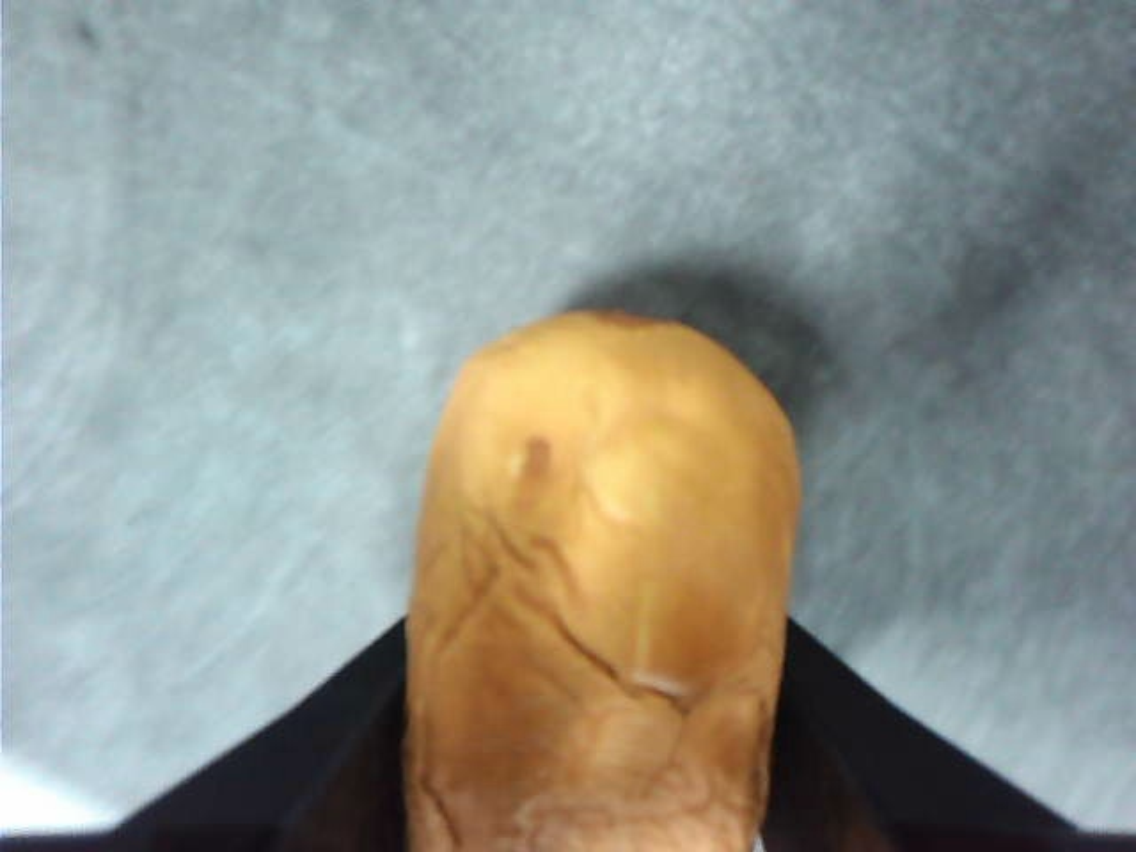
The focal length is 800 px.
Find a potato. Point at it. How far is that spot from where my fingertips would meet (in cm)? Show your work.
Where the fingertips would meet: at (589, 615), depth ≈ 12.3 cm
Potato: at (613, 496), depth ≈ 7.9 cm
Forward = object depth − fingertip depth = 7.9 − 12.3 = -4.4 cm
Right of the fingertips ≈ 0.2 cm
Down from the fingertips ≈ -2.2 cm
Total distance = √(forward² + right² + down²) = √((-4.4)² + 0.2² + (-2.2)²) = 4.9 cm
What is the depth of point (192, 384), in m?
0.141
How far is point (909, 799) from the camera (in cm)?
6.9
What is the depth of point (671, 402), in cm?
8.5
